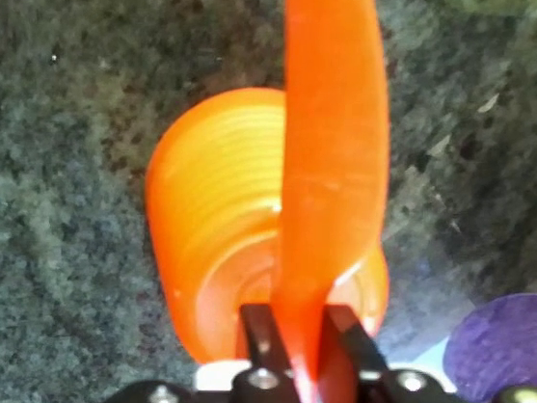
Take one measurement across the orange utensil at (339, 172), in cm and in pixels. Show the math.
Physical size: about 2.2 cm
Endpoints: (283, 170), (388, 174)
Size in the image = sqrt((388 - 283)^2 + (174 - 170)^2) = 105 px
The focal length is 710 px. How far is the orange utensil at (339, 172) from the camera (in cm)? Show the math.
Distance from the camera = focal length * physical size / size in the image = 710 * 2.2 / 105 = 14.9 cm
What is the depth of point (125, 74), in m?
0.238
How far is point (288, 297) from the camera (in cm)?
16.5
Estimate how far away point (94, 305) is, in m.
0.279
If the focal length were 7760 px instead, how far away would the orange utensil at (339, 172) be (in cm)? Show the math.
Distance from the camera = focal length * physical size / size in the image = 7760 * 2.2 / 105 = 162.6 cm
